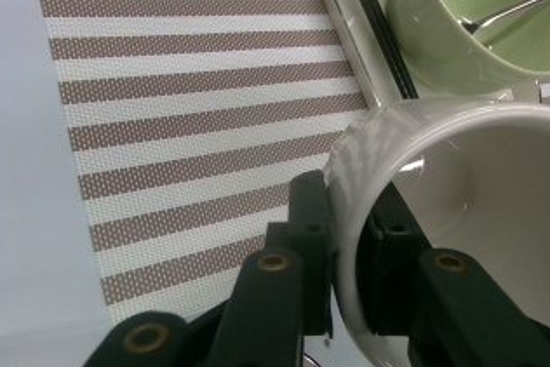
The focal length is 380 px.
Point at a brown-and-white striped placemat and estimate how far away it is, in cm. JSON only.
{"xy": [213, 98], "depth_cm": 19.7}
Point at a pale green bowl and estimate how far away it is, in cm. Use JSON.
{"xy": [519, 49], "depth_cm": 25.2}
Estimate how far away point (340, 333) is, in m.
0.19
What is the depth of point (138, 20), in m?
0.19
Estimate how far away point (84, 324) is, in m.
0.15
